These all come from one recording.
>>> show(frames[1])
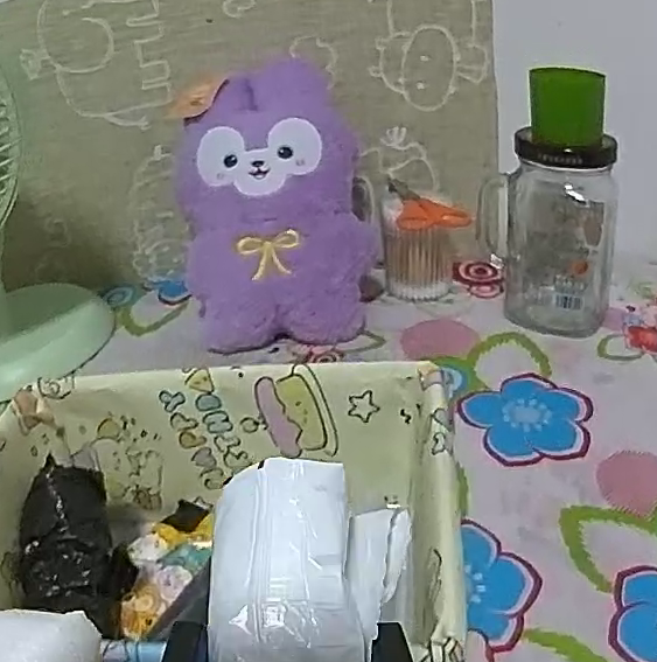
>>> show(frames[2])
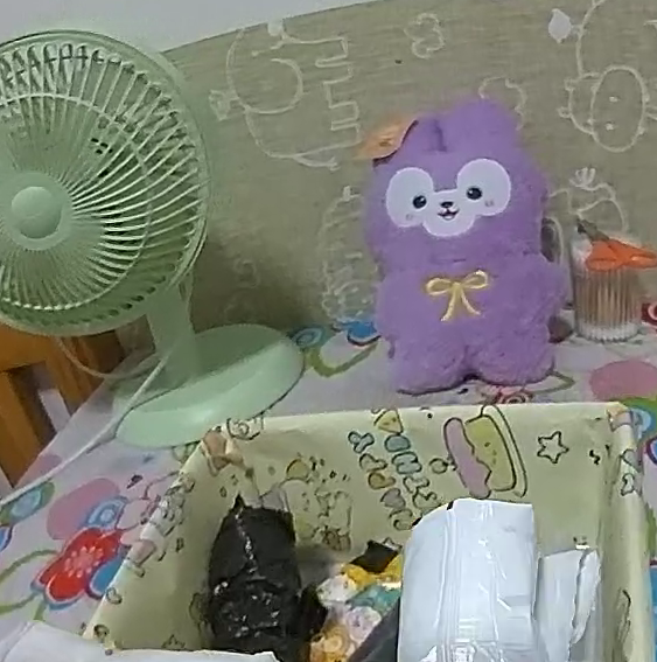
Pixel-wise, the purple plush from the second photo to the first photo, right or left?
left
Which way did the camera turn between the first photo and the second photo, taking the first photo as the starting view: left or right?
left
